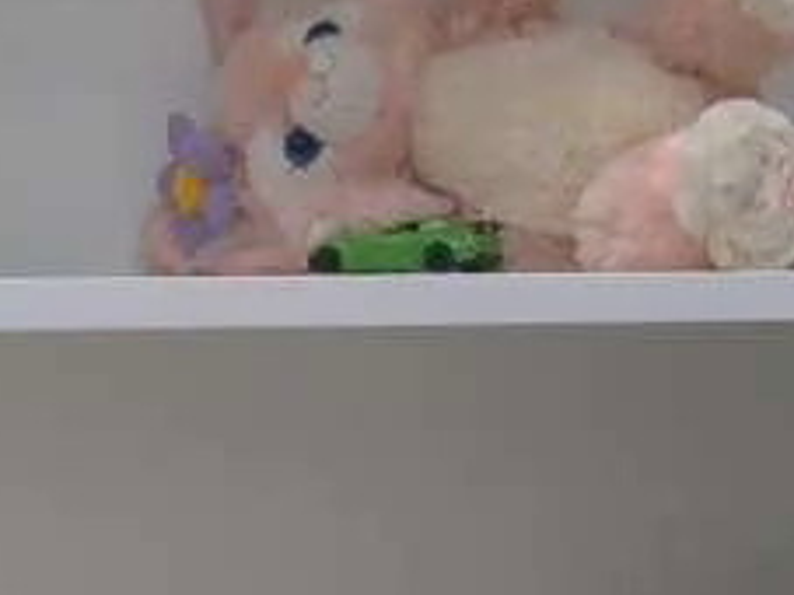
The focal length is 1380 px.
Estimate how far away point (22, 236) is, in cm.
71.2
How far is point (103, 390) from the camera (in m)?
0.72
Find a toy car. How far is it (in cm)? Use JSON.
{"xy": [410, 243], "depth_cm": 55.6}
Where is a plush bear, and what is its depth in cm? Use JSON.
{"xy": [536, 120], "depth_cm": 60.2}
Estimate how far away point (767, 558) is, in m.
0.75
